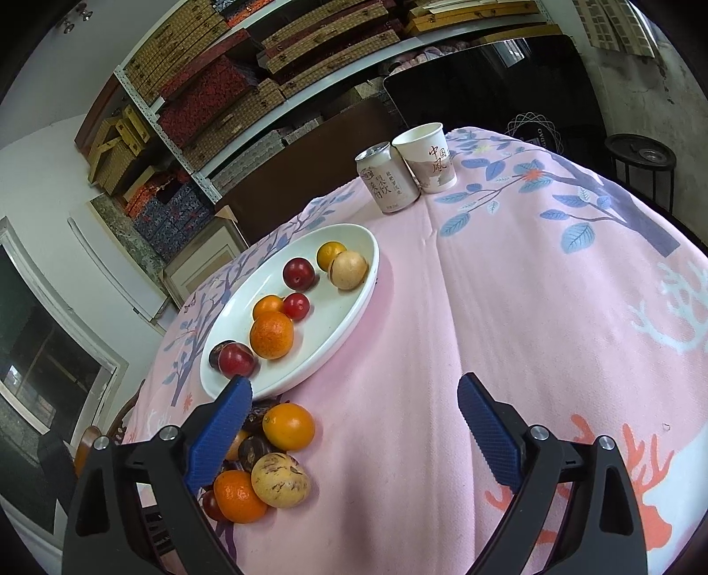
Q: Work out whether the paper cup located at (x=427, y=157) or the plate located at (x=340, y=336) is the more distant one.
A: the paper cup
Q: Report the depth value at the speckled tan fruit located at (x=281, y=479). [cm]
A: 14.1 cm
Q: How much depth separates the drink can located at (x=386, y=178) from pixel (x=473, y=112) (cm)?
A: 45.7 cm
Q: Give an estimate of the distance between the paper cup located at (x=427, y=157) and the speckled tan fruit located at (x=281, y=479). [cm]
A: 36.1 cm
